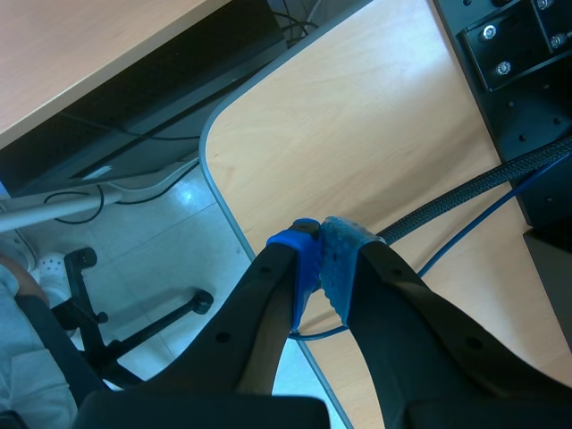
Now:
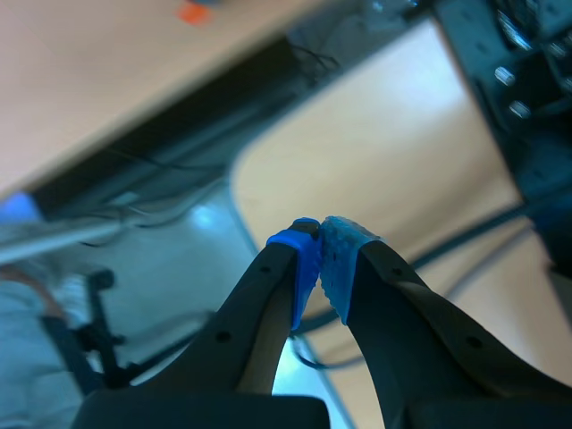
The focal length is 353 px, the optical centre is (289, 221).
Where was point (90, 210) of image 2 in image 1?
[63, 184]
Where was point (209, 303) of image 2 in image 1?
[193, 280]
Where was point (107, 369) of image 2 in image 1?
[90, 347]
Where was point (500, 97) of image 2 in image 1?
[485, 57]
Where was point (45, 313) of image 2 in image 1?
[22, 292]
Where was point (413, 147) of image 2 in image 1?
[395, 110]
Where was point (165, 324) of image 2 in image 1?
[150, 302]
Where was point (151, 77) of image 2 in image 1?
[117, 34]
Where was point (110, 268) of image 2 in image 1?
[91, 246]
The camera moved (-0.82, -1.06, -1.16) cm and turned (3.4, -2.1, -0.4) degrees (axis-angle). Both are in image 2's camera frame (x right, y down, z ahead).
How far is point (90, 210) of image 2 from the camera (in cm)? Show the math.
Same point in image 1: (63, 184)
Lens distortion: small
With the camera's turn undone = (63, 184) rotated by (-3.4, 2.1, 0.4) degrees = (82, 204)
Parallax in x = 82 - 90 = -8 px, too small to triangulate
Depth by eye ≈ 63.8 cm
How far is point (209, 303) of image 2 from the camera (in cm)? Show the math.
Same point in image 1: (193, 280)
Lens distortion: small
With the camera's turn undone = (193, 280) rotated by (-3.4, 2.1, 0.4) degrees = (205, 300)
Parallax in x = 205 - 209 = -4 px, too small to triangulate
Depth by eye ≈ 122.6 cm
